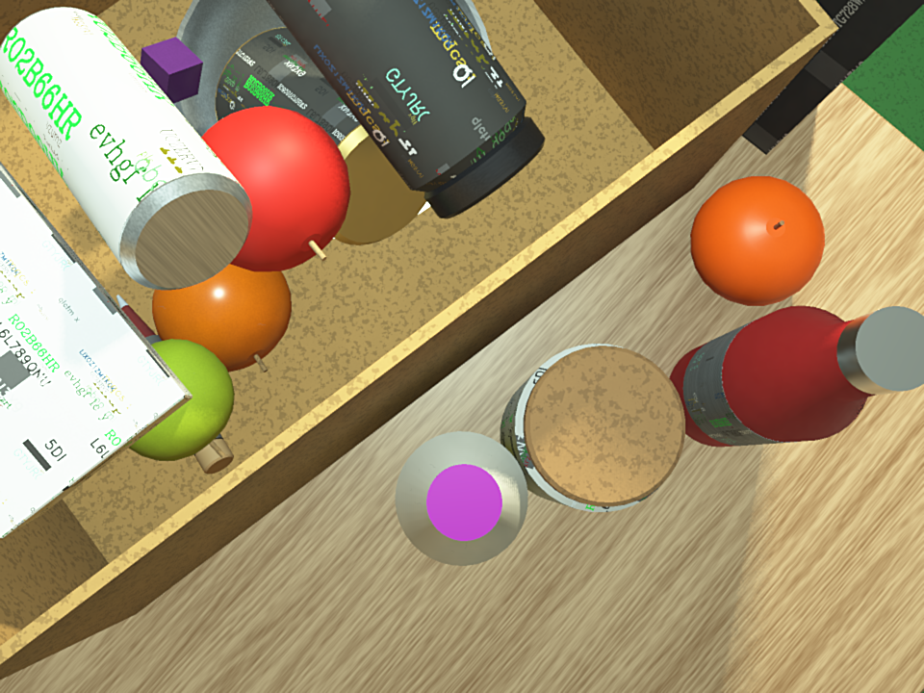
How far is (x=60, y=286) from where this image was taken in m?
0.38

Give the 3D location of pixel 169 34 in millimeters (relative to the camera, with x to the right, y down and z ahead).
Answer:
(-172, -184, 600)

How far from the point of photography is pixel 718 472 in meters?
0.58

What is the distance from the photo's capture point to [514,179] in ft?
1.95

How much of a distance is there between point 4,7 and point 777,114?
41.8cm

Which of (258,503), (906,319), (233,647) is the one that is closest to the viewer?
(906,319)

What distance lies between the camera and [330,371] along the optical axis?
0.58 m

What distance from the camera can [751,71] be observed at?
444mm

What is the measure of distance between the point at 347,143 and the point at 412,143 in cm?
5.2

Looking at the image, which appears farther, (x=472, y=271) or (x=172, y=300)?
(x=472, y=271)

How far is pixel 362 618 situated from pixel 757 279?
0.28m

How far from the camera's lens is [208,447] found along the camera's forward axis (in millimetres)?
514

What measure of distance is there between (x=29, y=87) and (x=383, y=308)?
234 millimetres

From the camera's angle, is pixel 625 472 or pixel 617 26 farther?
pixel 617 26

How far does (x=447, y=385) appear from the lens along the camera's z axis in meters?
0.58

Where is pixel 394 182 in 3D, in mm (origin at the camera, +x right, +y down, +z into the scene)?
(-34, -81, 503)

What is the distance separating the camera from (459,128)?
0.43m
